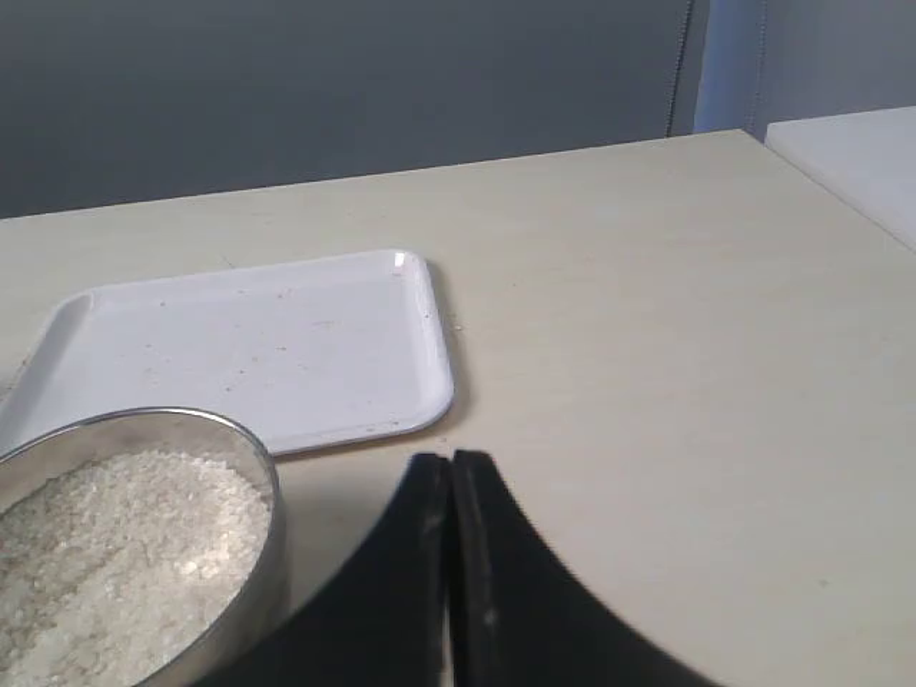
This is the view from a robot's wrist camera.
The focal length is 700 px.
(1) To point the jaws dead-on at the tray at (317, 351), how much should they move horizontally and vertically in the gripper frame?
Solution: left: 0.085 m, down: 0.108 m
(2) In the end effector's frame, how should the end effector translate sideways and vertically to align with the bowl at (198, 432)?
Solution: left: 0.113 m, down: 0.088 m
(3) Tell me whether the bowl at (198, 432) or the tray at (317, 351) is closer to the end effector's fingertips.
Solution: bowl
